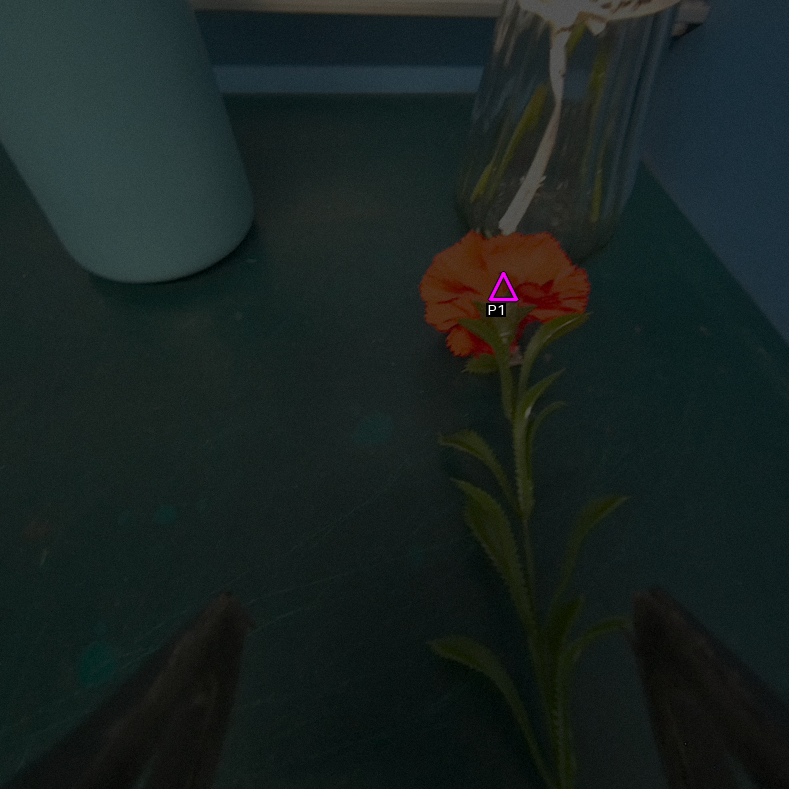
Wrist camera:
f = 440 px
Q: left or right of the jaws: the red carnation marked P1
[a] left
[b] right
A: [b] right
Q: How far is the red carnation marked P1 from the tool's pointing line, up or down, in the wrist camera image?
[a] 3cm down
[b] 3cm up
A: [b] 3cm up
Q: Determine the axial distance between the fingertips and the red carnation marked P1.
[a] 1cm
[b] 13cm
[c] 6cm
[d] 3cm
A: [b] 13cm
